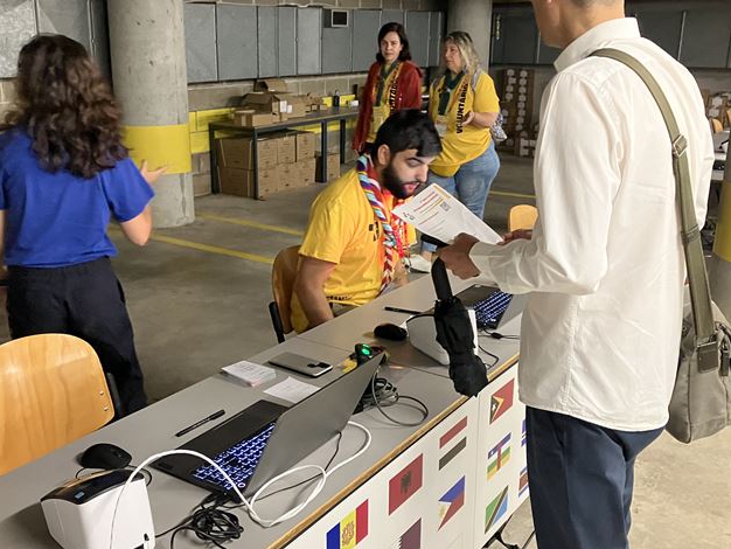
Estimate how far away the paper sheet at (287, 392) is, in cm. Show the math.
Endpoints: (263, 392), (319, 387)
Physical size ≈ 15.2 cm
Size in pixels = √((319 − 263)² + (392 − 387)²) = 56 px
Focal length ≈ 760 px
Depth = focal length × physical size ÷ size in pixels = 760 × 15.2 ÷ 56 = 206.3 cm
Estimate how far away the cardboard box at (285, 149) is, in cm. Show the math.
Endpoints: (284, 134), (285, 163)
Physical size ≈ 33.5 cm
Size in pixels = √((285 − 284)² + (163 − 134)²) = 29 px
Depth = focal length × physical size ÷ size in pixels = 760 × 33.5 ÷ 29 = 877.9 cm
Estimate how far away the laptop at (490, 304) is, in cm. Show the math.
Endpoints: (458, 297), (523, 297)
Physical size ≈ 22.8 cm
Size in pixels = 523 − 458 = 65 px
Depth = focal length × physical size ÷ size in pixels = 760 × 22.8 ÷ 65 = 266.6 cm
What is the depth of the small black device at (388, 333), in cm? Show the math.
Endpoints: (373, 331), (407, 335)
Physical size ≈ 11.1 cm
Size in pixels = √((407 − 373)² + (335 − 331)²) = 34 px
Depth = focal length × physical size ÷ size in pixels = 760 × 11.1 ÷ 34 = 248.1 cm
